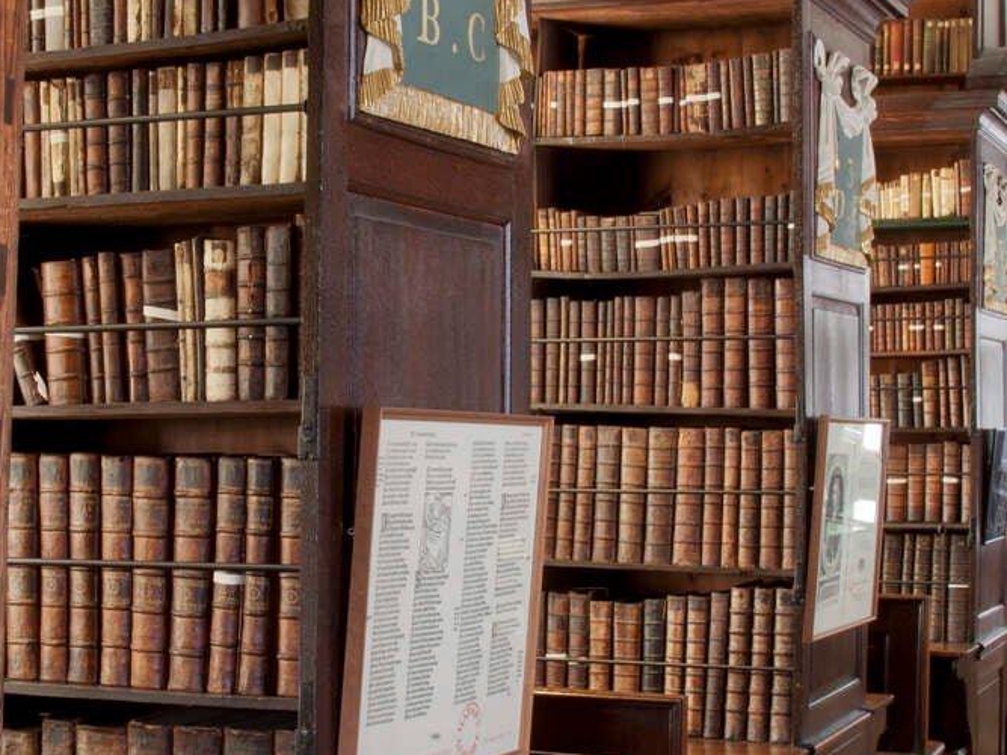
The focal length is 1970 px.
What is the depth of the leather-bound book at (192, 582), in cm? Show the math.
Edges: (194, 457), (188, 691)
Actual size ≈ 37.0 cm
Size in pixels = sqrt((194 - 188)^2 + (691 - 457)^2) = 234 px
Depth = focal length * actual size / size in pixels = 1970 * 37.0 / 234 = 311.5 cm
